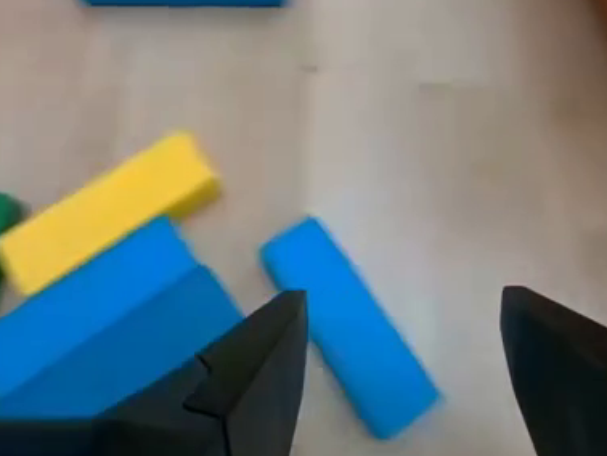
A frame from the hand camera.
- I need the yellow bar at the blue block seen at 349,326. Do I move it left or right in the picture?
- Right.
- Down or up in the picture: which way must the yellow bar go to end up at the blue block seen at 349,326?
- Down.
